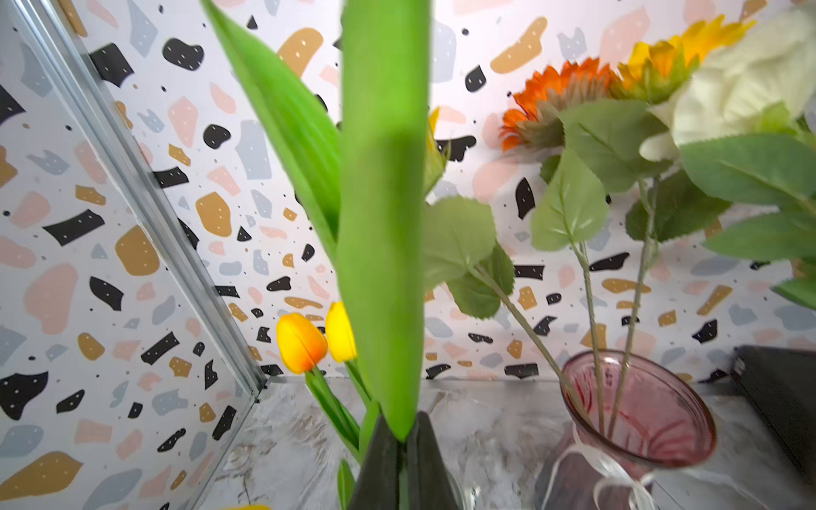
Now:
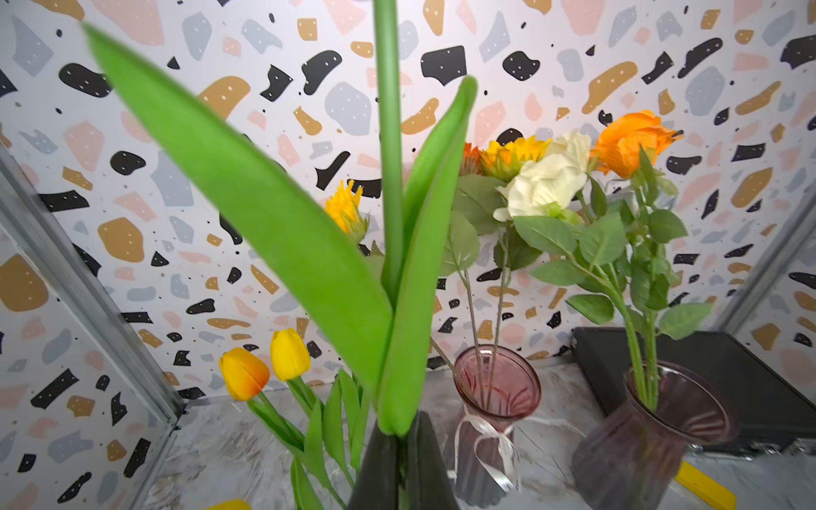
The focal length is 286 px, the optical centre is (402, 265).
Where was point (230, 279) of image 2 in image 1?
[304, 257]
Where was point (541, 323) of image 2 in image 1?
[683, 334]
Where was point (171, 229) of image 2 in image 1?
[253, 204]
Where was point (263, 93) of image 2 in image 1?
[336, 43]
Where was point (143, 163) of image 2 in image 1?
[229, 136]
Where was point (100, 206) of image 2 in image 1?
[196, 182]
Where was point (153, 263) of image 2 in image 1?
[239, 238]
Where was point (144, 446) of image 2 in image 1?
[230, 413]
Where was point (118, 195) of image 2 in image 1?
[210, 170]
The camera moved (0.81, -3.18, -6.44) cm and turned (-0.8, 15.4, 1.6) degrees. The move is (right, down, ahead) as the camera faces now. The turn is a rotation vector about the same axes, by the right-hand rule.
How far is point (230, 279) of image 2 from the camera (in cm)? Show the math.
Same point in image 1: (304, 257)
Lens distortion: small
With the camera's turn undone = (304, 257) rotated by (0.8, -15.4, -1.6) degrees = (206, 256)
Shift in x = 206 − 230 = -24 px
Pixels from centre = 206 − 402 = -196 px
Depth = (focal length × move right − pixels from centre × move ahead) ÷ shift = (286 × 0.81 − (-196) × (-6.44)) ÷ (-24) = (231.66 − 1262.24) ÷ (-24) = -1030.58 ÷ (-24) = 42.9 cm
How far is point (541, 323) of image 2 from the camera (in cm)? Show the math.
Same point in image 1: (683, 334)
Lens distortion: small
With the camera's turn undone = (683, 334) rotated by (0.8, -15.4, -1.6) degrees = (562, 312)
Shift in x = 562 − 541 = 21 px
Pixels from centre = 562 − 402 = 160 px
Depth = (focal length × move right − pixels from centre × move ahead) ÷ shift = (286 × 0.81 − 160 × (-6.44)) ÷ 21 = (231.66 − (-1030.4)) ÷ 21 = 1262.06 ÷ 21 = 60.1 cm
